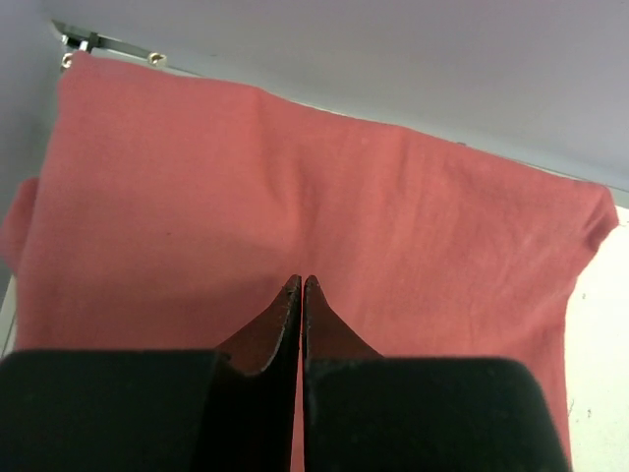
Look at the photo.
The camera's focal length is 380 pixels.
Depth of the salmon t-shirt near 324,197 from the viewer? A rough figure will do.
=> Approximately 0.20 m.
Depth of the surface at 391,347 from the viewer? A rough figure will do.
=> Approximately 0.19 m.
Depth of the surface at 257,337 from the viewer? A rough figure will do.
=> Approximately 0.09 m.
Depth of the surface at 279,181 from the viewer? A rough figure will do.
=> Approximately 0.19 m.
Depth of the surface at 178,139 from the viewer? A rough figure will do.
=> Approximately 0.18 m.
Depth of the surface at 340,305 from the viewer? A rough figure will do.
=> Approximately 0.19 m.
